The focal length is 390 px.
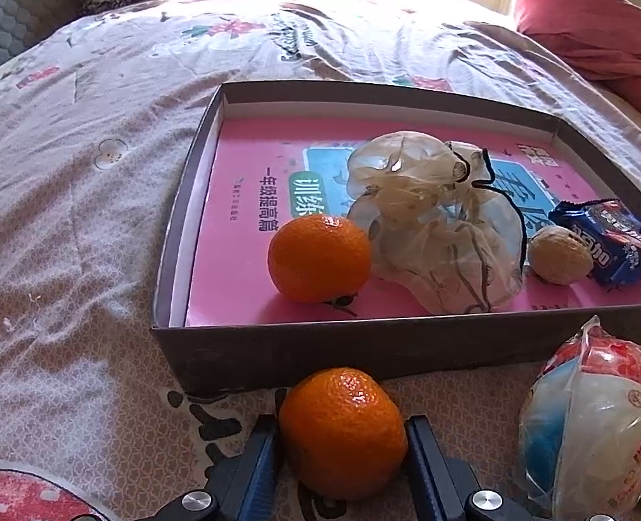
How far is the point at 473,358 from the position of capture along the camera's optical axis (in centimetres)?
13.6

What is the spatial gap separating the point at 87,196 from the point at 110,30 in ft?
1.709

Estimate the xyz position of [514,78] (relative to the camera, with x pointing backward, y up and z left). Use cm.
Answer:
(-46.4, 27.0, -26.4)

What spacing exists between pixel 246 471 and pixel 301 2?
0.766m

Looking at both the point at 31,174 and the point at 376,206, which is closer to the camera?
the point at 376,206

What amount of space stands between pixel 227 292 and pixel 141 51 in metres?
0.426

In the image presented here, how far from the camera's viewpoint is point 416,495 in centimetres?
8.6

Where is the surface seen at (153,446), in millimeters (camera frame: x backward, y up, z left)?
(-114, -61, 58)

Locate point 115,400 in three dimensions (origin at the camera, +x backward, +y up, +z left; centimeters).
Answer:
(-12.6, -4.9, 7.8)

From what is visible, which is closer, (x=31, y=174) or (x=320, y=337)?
(x=320, y=337)

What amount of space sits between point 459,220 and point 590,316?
2.69 inches

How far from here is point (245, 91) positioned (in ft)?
0.902

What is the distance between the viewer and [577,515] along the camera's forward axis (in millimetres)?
72

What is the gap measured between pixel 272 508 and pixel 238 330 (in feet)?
0.182

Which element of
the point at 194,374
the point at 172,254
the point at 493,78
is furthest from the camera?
the point at 493,78

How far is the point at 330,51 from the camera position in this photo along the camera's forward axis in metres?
0.419

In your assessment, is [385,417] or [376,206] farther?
[376,206]

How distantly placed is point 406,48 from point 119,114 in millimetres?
373

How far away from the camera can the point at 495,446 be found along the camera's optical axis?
117 millimetres

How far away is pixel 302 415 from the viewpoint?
0.100 meters

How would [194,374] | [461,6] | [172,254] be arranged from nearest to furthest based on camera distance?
[194,374], [172,254], [461,6]

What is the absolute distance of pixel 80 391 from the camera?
0.417 feet

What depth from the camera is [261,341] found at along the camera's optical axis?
116 mm
